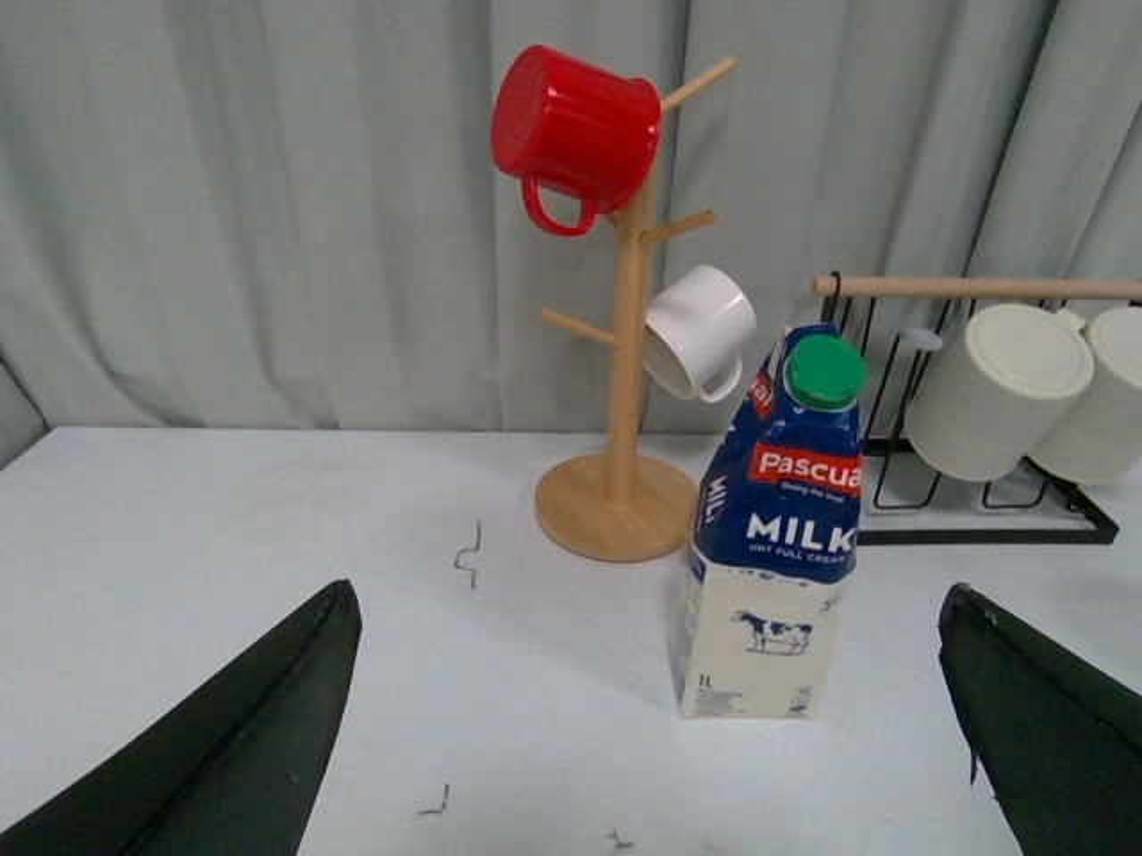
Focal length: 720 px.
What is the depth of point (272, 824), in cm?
7.8
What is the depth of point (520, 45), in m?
0.44
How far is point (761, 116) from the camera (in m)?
0.46
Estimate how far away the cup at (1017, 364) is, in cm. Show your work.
Physical size ≈ 12.8 cm
Edges: (929, 464), (1066, 311)
Size in pixels = √((1066 - 929)² + (464 - 311)²) = 205 px
Distance from the camera = focal length · physical size / size in pixels = 720 · 12.8 / 205 = 45.0 cm
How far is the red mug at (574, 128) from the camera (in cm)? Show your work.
Physical size ≈ 8.3 cm
Edges: (541, 227), (595, 69)
Size in pixels = √((595 - 541)² + (227 - 69)²) = 167 px
Distance from the camera = focal length · physical size / size in pixels = 720 · 8.3 / 167 = 35.8 cm
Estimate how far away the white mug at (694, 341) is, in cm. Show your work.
Physical size ≈ 9.1 cm
Edges: (677, 397), (717, 269)
Size in pixels = √((717 - 677)² + (397 - 269)²) = 134 px
Distance from the camera = focal length · physical size / size in pixels = 720 · 9.1 / 134 = 48.9 cm
